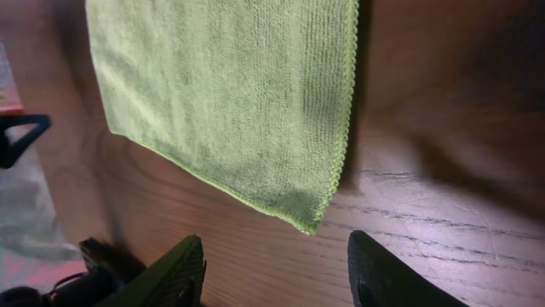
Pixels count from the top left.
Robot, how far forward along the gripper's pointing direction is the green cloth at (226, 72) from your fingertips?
The green cloth at (226, 72): 10.4 cm.

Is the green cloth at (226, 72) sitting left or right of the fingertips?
From what I can see, left.

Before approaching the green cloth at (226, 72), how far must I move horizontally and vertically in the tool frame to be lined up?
It's 2.8 cm to the left and 4.5 cm up in the gripper's frame.

